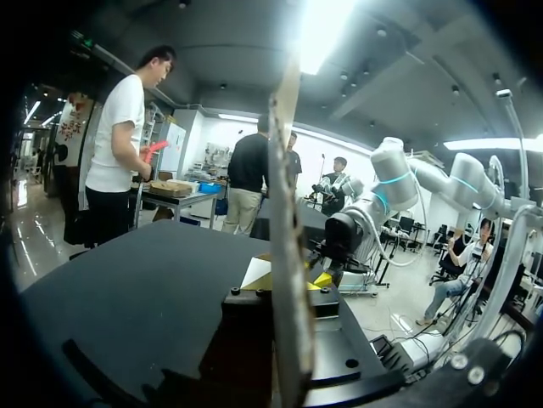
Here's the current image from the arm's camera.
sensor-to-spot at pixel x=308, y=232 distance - 1.2 m.
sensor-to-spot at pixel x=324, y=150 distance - 4.3 m.
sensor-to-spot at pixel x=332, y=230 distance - 0.4 m.
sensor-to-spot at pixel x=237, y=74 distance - 3.0 m.
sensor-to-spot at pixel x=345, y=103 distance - 3.0 m.
